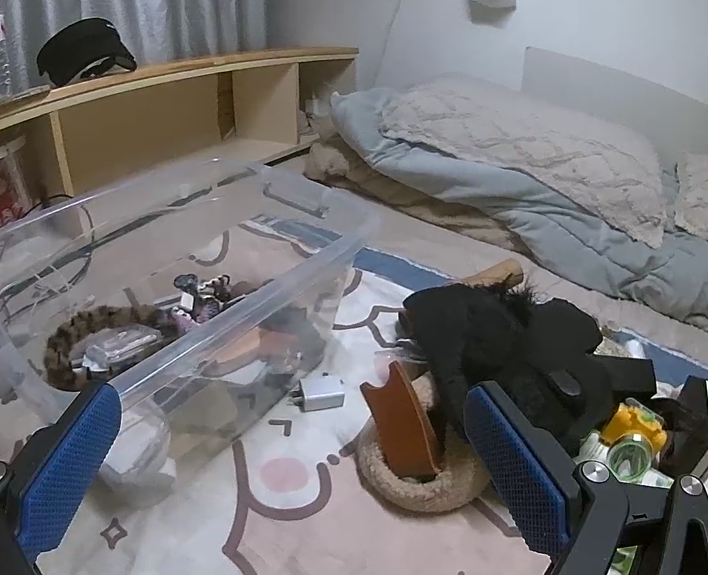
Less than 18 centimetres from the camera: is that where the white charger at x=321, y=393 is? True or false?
false
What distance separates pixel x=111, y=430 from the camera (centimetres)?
9.6 centimetres
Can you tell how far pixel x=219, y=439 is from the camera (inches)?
14.6 inches
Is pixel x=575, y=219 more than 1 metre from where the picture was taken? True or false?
false
